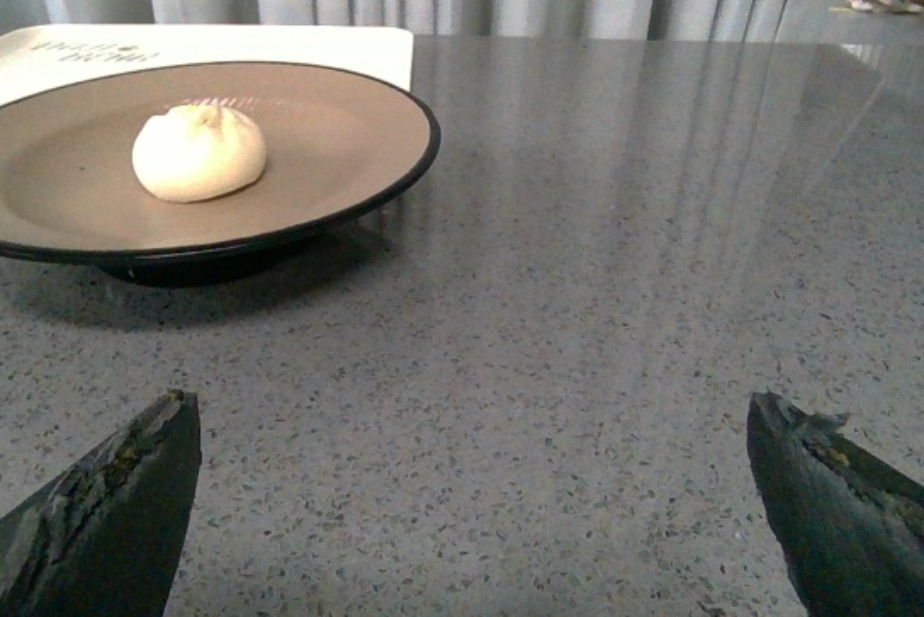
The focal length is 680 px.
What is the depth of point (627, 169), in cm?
39.4
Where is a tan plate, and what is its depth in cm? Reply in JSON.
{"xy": [31, 182], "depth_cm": 31.0}
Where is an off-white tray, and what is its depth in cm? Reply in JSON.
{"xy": [22, 63], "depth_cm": 57.2}
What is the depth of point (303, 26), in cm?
68.1
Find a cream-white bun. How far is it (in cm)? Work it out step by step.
Position in the image: (201, 150)
Opposite edges: (133, 152), (265, 152)
Span in pixels = 265 - 133 = 132 px
True span ≈ 5.8 cm
Distance from the camera = focal length · true span / span in pixels = 680 · 5.8 / 132 = 29.9 cm
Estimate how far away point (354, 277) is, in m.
0.283
